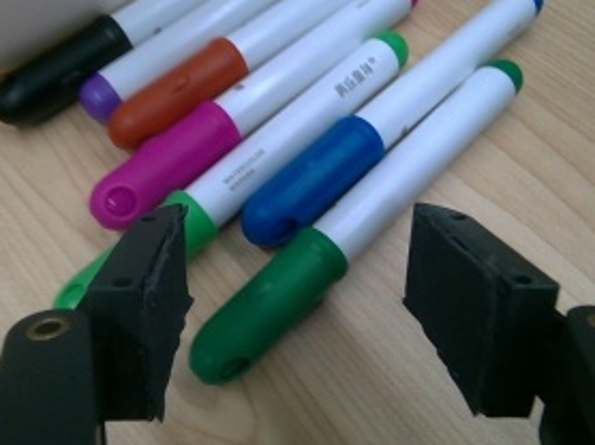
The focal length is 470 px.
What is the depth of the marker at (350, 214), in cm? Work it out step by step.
Physical size ≈ 1.4 cm
Edge pixels: (338, 201), (373, 238)
Size in the image = √((373 - 338)² + (238 - 201)²) = 51 px
Distance = focal length × physical size / size in the image = 470 × 1.4 / 51 = 12.9 cm
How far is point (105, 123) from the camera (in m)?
0.145
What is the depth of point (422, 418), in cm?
12.0
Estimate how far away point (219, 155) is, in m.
0.137
